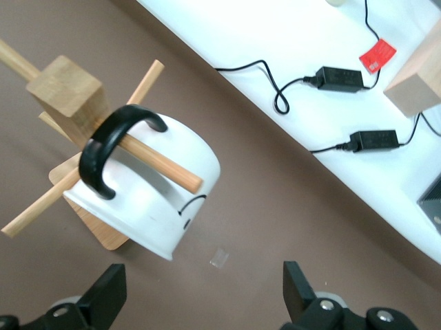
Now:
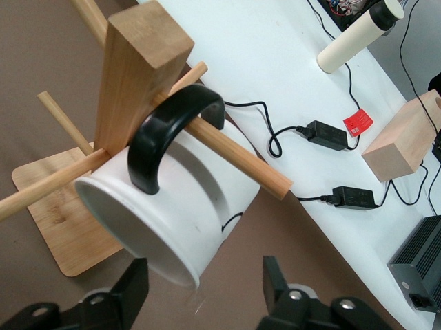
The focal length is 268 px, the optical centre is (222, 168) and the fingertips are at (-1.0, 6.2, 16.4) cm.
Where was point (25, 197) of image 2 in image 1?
[35, 209]
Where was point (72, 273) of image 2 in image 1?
[112, 247]
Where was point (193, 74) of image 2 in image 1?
[148, 78]
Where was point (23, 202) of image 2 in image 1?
[35, 212]
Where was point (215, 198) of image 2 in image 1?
[165, 191]
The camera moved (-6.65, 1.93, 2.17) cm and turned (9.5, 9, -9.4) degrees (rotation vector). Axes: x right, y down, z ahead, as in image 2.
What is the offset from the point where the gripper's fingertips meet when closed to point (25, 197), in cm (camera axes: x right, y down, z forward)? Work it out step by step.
Same point in image 1: (35, 209)
Lens distortion: small
Without the rotation = (35, 209) rotated by (-9.5, -9, 9.4) degrees = (-53, 224)
Disparity in x = -53 - 25 = -78 px
Pixels from centre = -53 - 222 = -275 px
Depth = (focal length × move right - pixels from centre × move ahead) / disparity = (268 × (-6.65) - (-275) × 2.17) / (-78) = (-1782.2 - (-596.75)) / (-78) = -1185.45 / (-78) = 15.2 cm
Right of the camera ≈ -11.4 cm
Down from the camera ≈ 1.7 cm
Offset = (right, down, depth) - fingertips = (-11.4, 1.7, 15.2) - (-1.0, 6.2, 16.4) = (-10.4, -4.5, -1.2) cm
Would closing now pinch that exact spot? no
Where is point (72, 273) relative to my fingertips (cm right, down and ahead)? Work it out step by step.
Same point in image 1: (112, 247)
Lens distortion: small
Without the rotation = (112, 247) rotated by (-9.5, -9, 9.4) degrees = (32, 281)
Disparity in x = 32 - 72 = -40 px
Pixels from centre = 32 - 222 = -190 px
Depth = (focal length × move right - pixels from centre × move ahead) / disparity = (268 × (-6.65) - (-190) × 2.17) / (-40) = (-1782.2 - (-412.3)) / (-40) = -1369.9 / (-40) = 34.2 cm
Right of the camera ≈ -19.4 cm
Down from the camera ≈ 13.7 cm
Offset = (right, down, depth) - fingertips = (-19.4, 13.7, 34.2) - (-1.0, 6.2, 16.4) = (-18.4, 7.5, 17.8) cm
Would closing now pinch that exact spot? no
